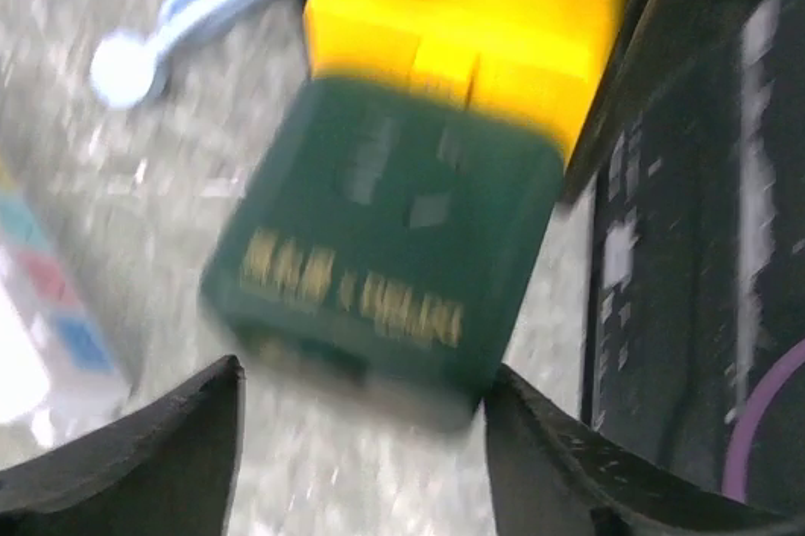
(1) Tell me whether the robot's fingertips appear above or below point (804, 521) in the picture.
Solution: above
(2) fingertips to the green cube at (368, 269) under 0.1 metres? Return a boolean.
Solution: true
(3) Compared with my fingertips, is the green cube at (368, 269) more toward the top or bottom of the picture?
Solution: top
